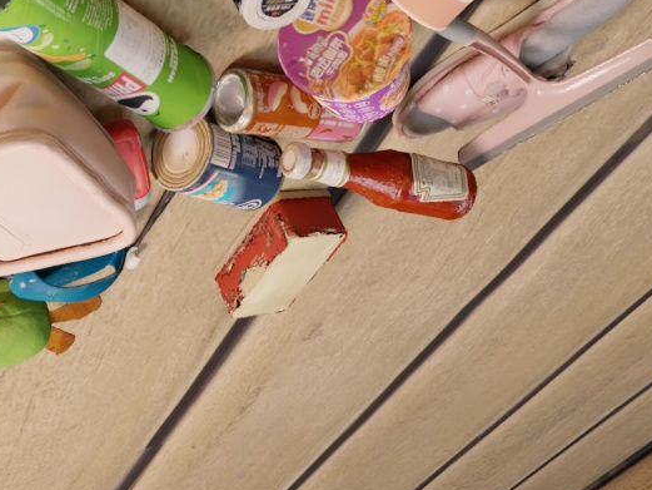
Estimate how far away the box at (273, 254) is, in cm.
127.6
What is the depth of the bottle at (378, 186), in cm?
109.8
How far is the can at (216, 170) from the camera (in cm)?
105.7
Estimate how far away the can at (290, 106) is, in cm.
104.0
